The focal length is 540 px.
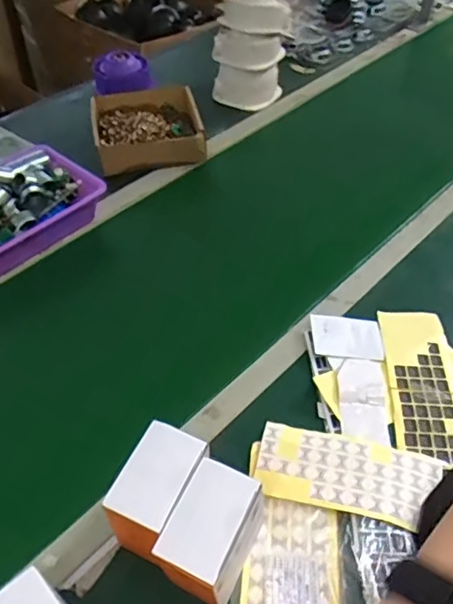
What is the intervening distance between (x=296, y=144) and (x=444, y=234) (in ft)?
1.76

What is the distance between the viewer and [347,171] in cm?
141.7

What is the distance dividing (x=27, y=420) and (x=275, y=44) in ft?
3.16

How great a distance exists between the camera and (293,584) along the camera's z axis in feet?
1.80

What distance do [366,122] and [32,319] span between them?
3.139ft

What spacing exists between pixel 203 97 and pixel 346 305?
1.04 meters

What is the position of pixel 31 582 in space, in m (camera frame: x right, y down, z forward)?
(-0.164, 0.236, 0.455)

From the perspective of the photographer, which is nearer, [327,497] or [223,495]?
[223,495]

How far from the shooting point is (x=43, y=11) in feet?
6.13

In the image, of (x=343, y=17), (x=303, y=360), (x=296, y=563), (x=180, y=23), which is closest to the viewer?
(x=296, y=563)

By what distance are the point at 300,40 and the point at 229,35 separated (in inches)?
12.15

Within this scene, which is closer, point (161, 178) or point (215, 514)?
point (215, 514)

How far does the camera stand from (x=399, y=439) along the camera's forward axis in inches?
25.92

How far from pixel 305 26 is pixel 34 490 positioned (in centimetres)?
128.7

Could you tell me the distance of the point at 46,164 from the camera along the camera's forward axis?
0.95 m

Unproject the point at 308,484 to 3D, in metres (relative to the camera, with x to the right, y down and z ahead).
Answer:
(0.093, 0.205, 0.610)

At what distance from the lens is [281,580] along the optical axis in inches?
21.73

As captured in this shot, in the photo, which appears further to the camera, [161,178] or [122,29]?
[122,29]

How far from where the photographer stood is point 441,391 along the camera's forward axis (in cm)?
70.0

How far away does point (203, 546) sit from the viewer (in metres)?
0.47

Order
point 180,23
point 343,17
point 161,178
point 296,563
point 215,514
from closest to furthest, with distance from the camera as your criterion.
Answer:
point 215,514 → point 296,563 → point 161,178 → point 343,17 → point 180,23

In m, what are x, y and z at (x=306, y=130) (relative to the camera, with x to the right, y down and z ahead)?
(0.195, -0.417, 1.324)

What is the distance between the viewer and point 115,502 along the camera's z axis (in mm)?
501
